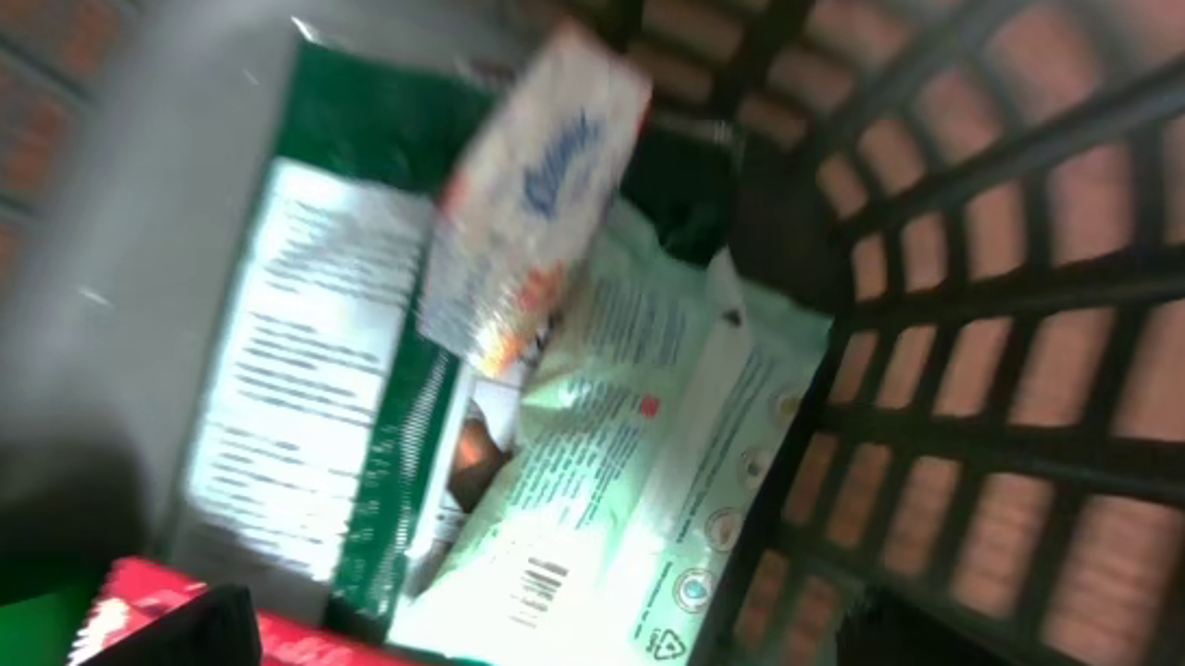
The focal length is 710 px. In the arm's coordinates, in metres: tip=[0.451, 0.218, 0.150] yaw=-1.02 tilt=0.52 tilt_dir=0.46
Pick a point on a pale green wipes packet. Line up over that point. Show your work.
Pale green wipes packet: pixel (568, 597)
Going straight down, the gripper lands at: (520, 522)
Error right in the image ≈ 0.013 m
Error up in the image ≈ -0.021 m
Image right, in the arm's axes = (cos(yaw), sin(yaw)) = (cos(-1.02), sin(-1.02)) = (0.523, -0.852)
Image up, in the arm's axes = (-sin(yaw), cos(yaw)) = (0.852, 0.523)
Move = error right * image right + error up * image up = 0.013 * (0.523, -0.852) + (-0.021) * (0.852, 0.523) = (-0.011, -0.022) m
Goal = tip + move = (0.451, 0.218) + (-0.011, -0.022) = (0.440, 0.196) m
Length of the move = sqrt((-0.011)^2 + (-0.022)^2) = 0.025 m
Lined up before the move (within 0.02 m)? 0.025 >= 0.02, so no
